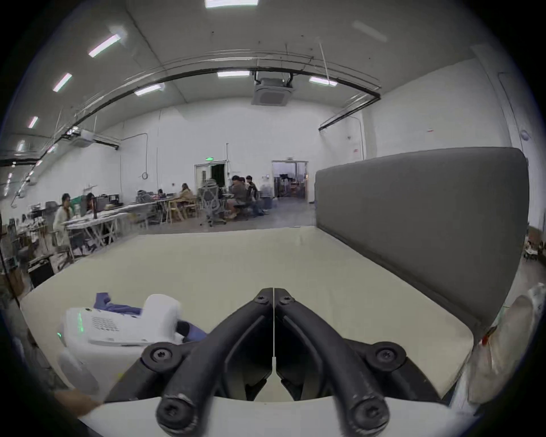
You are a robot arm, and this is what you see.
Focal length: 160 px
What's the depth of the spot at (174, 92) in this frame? 428.0 cm
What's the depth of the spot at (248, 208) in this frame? 485.8 cm
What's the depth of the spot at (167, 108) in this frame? 553.0 cm
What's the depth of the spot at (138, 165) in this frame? 580.0 cm
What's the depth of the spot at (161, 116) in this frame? 555.7 cm
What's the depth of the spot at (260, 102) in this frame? 370.1 cm
